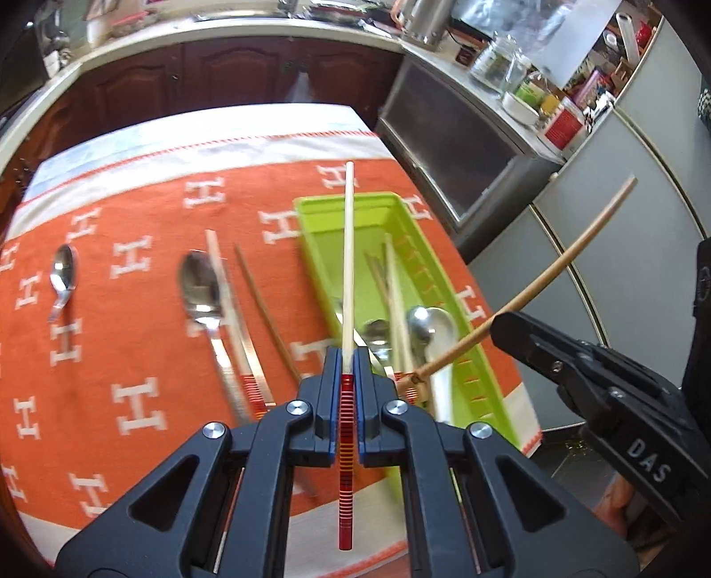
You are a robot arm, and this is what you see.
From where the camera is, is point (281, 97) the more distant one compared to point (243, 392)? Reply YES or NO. YES
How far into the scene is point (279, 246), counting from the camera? around 273 millimeters
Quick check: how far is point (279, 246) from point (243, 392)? around 148 millimeters
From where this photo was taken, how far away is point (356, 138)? around 417 millimeters
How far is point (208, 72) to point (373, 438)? around 958 millimeters
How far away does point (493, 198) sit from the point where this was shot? around 619 millimeters
